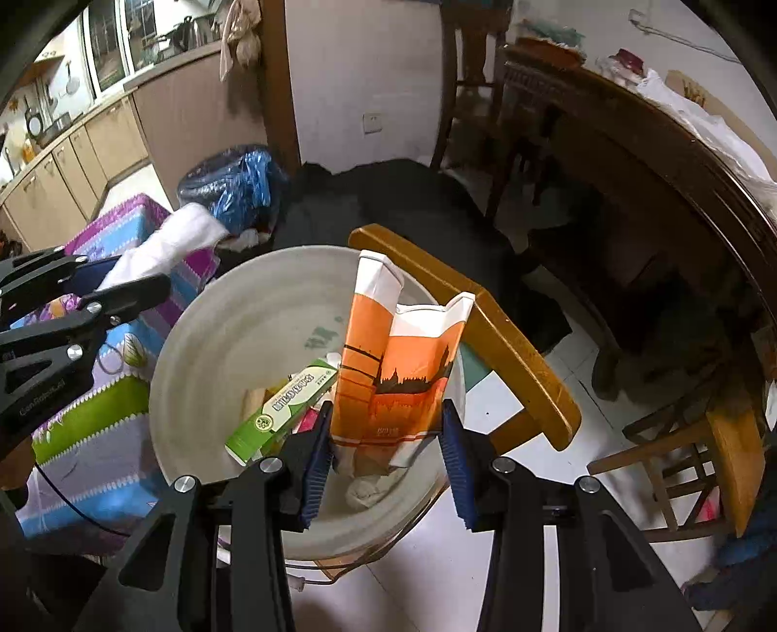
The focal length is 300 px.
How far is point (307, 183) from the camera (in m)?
0.972
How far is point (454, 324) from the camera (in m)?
0.119
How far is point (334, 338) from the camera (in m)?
0.380
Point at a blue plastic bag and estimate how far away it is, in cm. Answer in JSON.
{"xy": [233, 190], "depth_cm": 78.0}
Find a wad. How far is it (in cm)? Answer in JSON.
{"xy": [165, 243], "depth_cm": 12.6}
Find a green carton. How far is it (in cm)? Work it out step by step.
Location: (281, 413)
Endpoints: (270, 397), (296, 425)
Apparent size = sqrt((296 - 270)^2 + (425 - 397)^2) = 38 px
Physical size ≈ 4.3 cm
Distance = focal length * physical size / apparent size = 300 * 4.3 / 38 = 33.9 cm
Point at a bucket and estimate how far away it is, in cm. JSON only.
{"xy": [204, 350], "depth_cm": 25.2}
